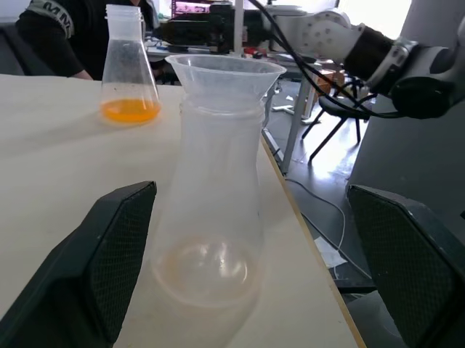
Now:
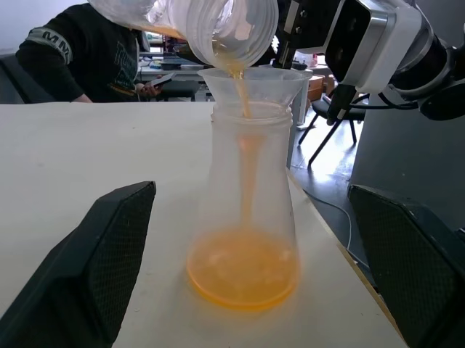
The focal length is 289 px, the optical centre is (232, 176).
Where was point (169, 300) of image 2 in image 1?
[134, 297]
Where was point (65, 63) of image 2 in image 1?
[66, 37]
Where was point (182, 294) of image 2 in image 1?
[149, 292]
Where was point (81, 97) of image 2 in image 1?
[81, 73]
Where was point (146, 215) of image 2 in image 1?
on the gripper
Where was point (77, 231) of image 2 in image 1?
on the gripper
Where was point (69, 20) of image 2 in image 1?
out of view
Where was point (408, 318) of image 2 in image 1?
on the gripper
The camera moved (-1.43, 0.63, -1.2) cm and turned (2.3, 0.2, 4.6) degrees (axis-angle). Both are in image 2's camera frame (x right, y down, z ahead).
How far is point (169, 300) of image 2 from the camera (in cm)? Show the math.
Same point in image 1: (134, 297)
Lens distortion: small
Without the rotation = (134, 297) rotated by (-2.3, -0.2, -4.6) degrees = (142, 319)
Disparity in x = 142 - 169 = -27 px
Pixels from centre = 142 - 232 = -90 px
Depth = (focal length * move right - pixels from centre * move ahead) / disparity = (289 * (-1.43) - (-90) * (-1.2)) / (-27) = (-413.27 - 108) / (-27) = -521.27 / (-27) = 19.3 cm
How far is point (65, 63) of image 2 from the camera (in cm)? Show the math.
Same point in image 1: (66, 37)
Lens distortion: small
Without the rotation = (66, 37) rotated by (-2.3, -0.2, -4.6) degrees = (58, 64)
Disparity in x = 58 - 65 = -7 px, too small to triangulate
Estimated depth ~ 87.4 cm
